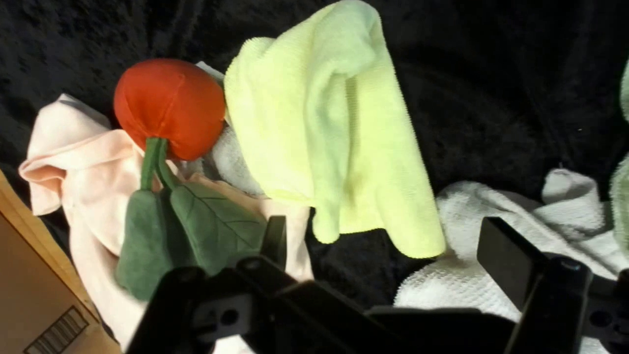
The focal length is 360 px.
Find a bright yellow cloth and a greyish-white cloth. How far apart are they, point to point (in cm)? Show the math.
Bright yellow cloth: at (322, 126), depth: about 20.7 cm
Greyish-white cloth: at (562, 224), depth: about 25.9 cm
Gap across the image: about 18.4 cm
Depth gap = 25.9 - 20.7 = 5.2 cm
Total distance = sqrt(gap across the image^2 + depth gap^2) = sqrt(18.4^2 + 5.2^2) = 19.1 cm
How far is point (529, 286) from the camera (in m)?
0.123
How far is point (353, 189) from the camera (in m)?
0.287
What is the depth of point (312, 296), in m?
0.092
